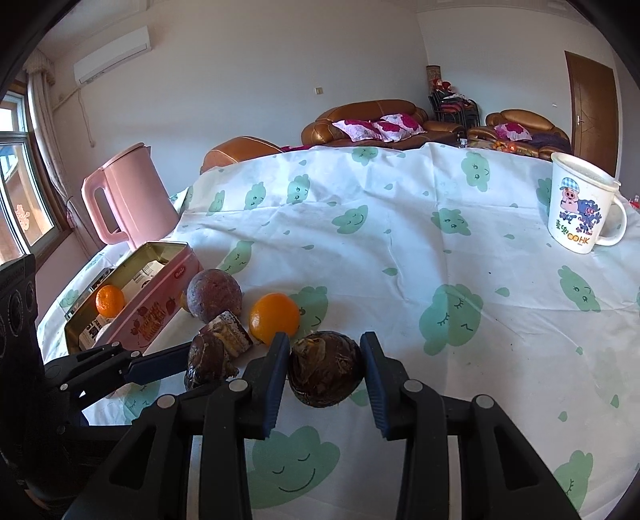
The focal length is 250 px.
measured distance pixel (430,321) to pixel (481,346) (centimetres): 4.1
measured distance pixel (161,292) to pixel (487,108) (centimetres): 451.2
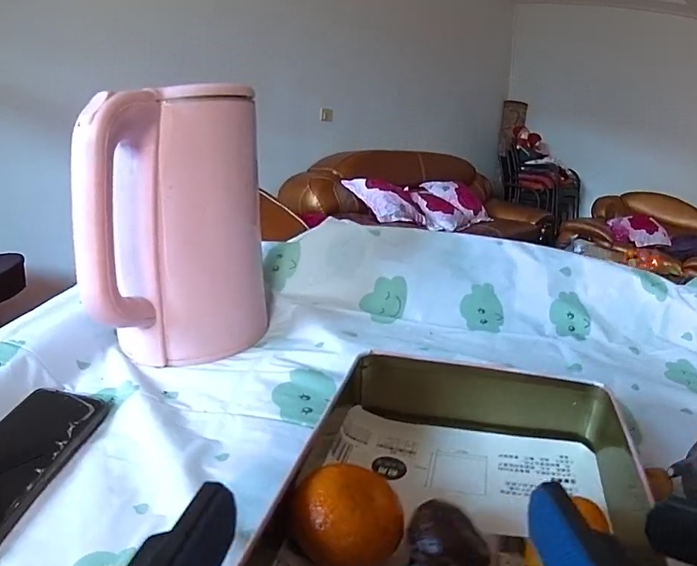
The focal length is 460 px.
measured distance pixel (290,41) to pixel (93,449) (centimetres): 287.1
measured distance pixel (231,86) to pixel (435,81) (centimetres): 371.8
